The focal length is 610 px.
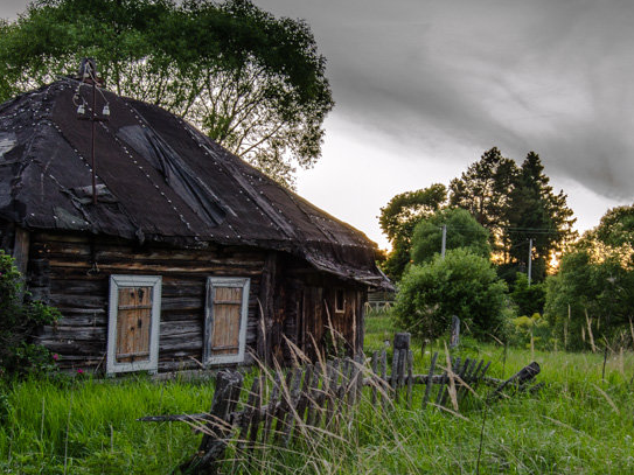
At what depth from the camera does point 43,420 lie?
191 inches

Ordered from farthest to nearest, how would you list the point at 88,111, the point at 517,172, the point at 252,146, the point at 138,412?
the point at 517,172 → the point at 252,146 → the point at 88,111 → the point at 138,412

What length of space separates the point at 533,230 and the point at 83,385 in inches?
1751

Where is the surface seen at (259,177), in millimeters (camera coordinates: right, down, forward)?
(-1422, -1453, 14987)

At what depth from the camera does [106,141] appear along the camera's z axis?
1125cm

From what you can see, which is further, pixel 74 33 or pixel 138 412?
pixel 74 33

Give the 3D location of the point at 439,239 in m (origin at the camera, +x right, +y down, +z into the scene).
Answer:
(8.15, 0.17, 42.04)

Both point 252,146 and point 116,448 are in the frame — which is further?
point 252,146

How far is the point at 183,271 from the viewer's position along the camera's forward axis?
10194mm

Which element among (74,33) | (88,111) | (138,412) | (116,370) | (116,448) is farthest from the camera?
(74,33)

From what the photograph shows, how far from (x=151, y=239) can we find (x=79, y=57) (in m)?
14.9

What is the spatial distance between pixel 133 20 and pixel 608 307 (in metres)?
21.4

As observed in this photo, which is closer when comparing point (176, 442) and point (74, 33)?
point (176, 442)

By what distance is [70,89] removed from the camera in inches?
476

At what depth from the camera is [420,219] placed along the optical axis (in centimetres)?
4916

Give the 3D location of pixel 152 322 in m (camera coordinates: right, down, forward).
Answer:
(-2.65, 1.37, 9.65)

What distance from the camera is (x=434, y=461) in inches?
140

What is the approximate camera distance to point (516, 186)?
4959cm

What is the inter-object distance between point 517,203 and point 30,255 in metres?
45.1

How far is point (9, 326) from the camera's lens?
6.82 m

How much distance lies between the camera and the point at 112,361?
9.10m

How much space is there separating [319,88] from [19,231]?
21346 mm

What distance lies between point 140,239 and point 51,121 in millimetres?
3402
